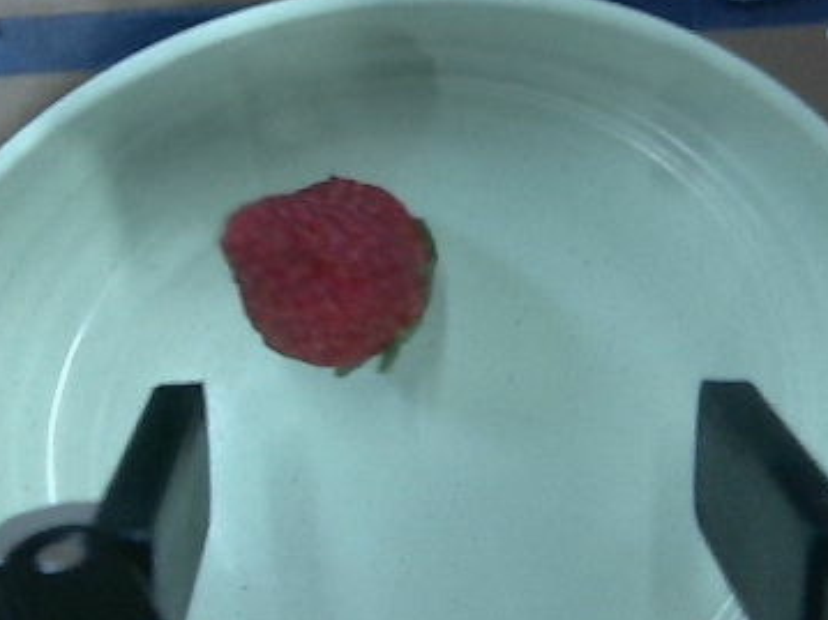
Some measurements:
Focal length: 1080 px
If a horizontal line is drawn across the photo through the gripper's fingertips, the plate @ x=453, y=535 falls below it.
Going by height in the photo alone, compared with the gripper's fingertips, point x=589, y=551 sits lower.
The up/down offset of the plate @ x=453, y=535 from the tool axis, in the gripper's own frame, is 5 centimetres down.
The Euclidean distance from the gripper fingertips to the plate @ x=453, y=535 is 6 centimetres.
